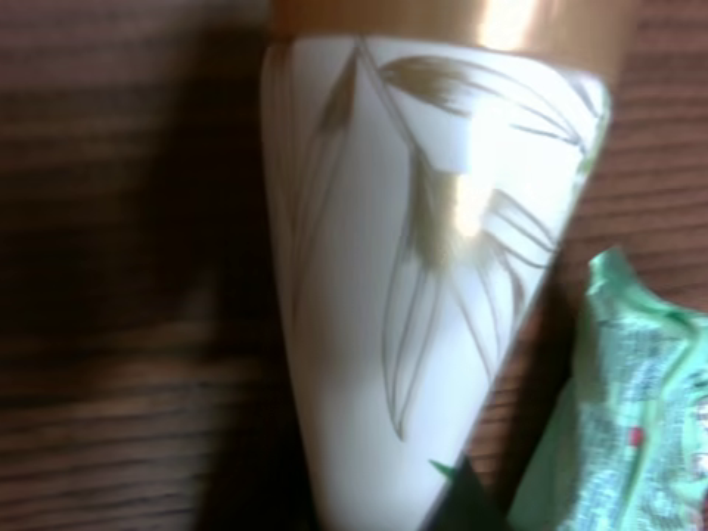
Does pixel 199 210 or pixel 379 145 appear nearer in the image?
pixel 379 145

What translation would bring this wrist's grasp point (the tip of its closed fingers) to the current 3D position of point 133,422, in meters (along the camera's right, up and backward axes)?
(-0.052, -0.004, -0.019)

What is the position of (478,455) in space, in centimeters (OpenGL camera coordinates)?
(4.0, -6.0, -15.1)

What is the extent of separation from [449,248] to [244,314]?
72 millimetres

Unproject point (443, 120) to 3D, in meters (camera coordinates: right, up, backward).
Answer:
(0.011, 0.019, -0.062)

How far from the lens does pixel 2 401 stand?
10.5cm

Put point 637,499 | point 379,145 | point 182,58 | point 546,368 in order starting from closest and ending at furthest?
point 379,145, point 182,58, point 637,499, point 546,368

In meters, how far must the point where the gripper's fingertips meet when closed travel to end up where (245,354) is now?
0.040

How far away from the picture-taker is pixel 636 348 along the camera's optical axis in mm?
130

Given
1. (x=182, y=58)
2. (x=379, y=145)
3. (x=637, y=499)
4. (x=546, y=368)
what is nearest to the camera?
(x=379, y=145)

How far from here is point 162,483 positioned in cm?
11.9

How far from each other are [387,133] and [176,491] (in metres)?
0.106

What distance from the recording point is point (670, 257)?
0.171 m

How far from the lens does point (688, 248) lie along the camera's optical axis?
17.4cm

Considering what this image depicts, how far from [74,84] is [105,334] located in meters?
0.056

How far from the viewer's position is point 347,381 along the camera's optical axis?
0.065m

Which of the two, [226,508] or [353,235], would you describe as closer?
[353,235]

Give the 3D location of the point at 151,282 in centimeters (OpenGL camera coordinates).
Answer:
(-4.8, -0.4, -11.3)

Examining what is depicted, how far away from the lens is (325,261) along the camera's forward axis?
6.5 centimetres

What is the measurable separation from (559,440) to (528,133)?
10.3 cm

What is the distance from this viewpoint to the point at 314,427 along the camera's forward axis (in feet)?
0.222

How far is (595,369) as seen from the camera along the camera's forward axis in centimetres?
13.0

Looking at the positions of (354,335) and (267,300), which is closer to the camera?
(354,335)

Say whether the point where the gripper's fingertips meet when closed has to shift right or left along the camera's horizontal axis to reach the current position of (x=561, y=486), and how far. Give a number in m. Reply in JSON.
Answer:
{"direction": "right", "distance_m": 0.057}

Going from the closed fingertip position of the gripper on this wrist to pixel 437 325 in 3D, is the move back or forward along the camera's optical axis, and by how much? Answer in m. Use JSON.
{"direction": "back", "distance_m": 0.032}

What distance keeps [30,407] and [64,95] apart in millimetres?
70
